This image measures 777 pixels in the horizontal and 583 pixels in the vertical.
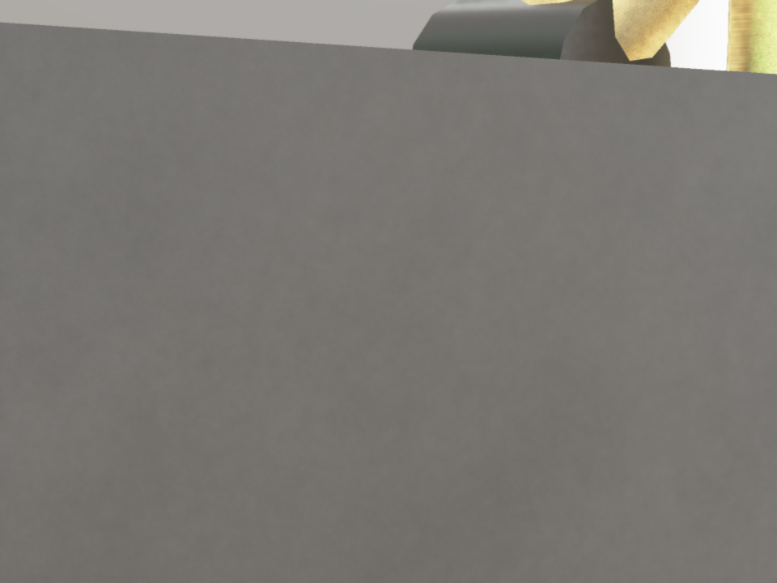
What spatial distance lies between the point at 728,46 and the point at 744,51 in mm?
22

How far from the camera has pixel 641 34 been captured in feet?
2.874

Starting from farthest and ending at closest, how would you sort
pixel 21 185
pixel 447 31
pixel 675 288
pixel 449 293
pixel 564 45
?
pixel 447 31
pixel 564 45
pixel 675 288
pixel 449 293
pixel 21 185

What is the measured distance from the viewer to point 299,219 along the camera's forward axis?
1.494 feet

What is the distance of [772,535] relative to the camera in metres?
0.562

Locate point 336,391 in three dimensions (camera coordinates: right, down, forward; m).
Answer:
(-0.015, 0.030, 0.468)

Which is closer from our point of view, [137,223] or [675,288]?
[137,223]

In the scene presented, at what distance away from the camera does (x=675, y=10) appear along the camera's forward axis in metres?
0.878

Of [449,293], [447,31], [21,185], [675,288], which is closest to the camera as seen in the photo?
[21,185]

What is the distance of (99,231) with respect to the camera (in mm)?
426

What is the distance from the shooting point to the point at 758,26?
86.7 cm

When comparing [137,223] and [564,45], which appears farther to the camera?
[564,45]

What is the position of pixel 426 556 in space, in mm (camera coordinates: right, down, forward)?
(12, 82, 490)

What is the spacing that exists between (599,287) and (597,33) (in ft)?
1.238

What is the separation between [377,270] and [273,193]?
4.2 centimetres

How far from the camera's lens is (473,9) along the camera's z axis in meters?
0.915

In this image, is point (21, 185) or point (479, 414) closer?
point (21, 185)

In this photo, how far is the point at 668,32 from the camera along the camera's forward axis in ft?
2.917

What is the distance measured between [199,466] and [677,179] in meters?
0.188

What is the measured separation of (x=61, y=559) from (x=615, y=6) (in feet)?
1.762

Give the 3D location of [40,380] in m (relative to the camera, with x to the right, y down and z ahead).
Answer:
(-0.093, 0.024, 0.422)

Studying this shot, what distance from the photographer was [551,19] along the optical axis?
0.860 m

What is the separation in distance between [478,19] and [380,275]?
458 mm
